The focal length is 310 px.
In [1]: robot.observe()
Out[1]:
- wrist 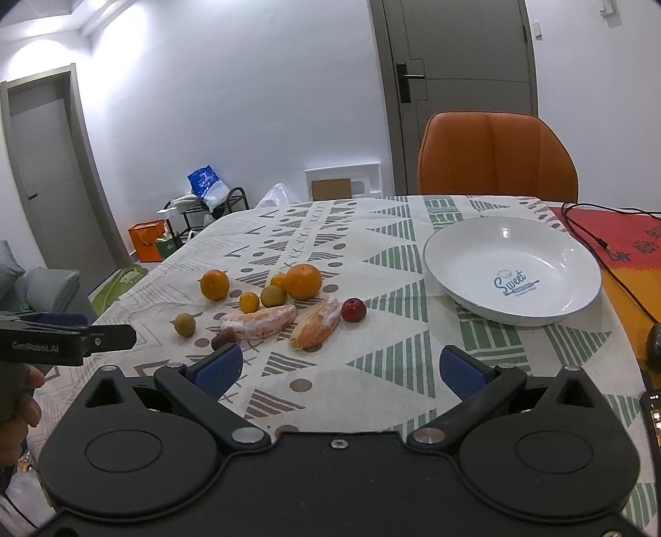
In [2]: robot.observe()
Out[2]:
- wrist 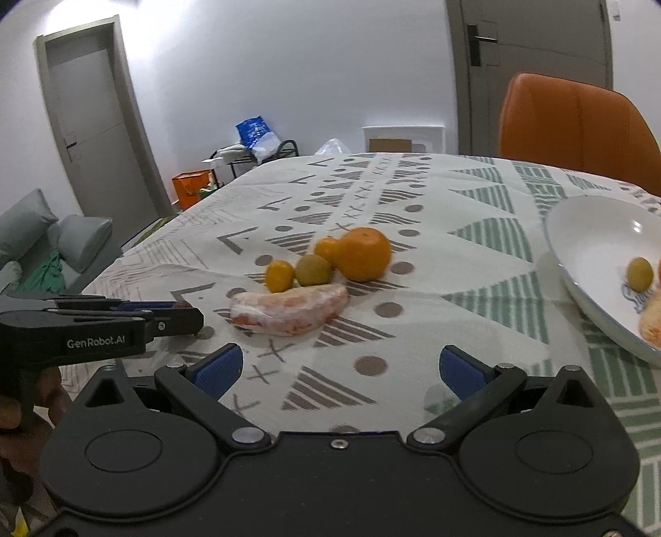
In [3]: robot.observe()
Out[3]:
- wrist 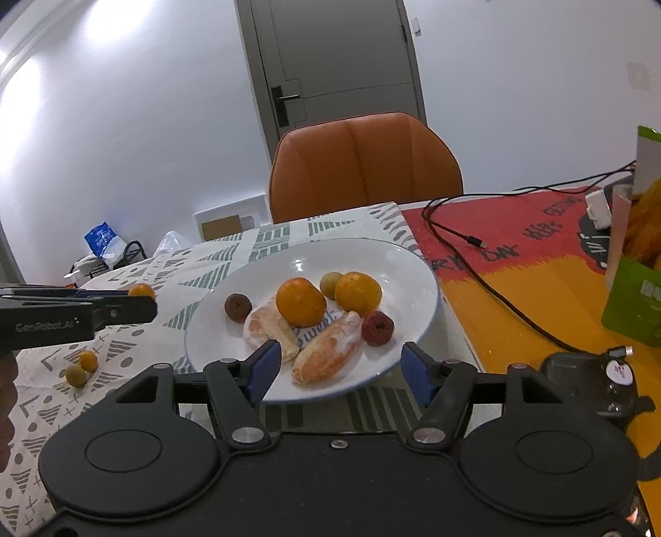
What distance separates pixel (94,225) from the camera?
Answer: 165.4 cm.
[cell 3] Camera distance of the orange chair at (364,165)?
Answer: 76.9 cm.
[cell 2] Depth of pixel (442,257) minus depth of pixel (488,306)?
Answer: 5.1 cm.
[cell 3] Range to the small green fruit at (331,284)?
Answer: 27.0 cm.
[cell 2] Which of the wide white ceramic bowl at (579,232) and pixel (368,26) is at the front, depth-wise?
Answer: The wide white ceramic bowl at (579,232).
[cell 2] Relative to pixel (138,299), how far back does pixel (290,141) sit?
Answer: 156.7 cm.
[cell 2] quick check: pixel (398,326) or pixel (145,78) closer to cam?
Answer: Pixel (398,326).
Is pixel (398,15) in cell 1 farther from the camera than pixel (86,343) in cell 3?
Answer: Yes.
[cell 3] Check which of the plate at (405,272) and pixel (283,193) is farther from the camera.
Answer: Pixel (283,193).
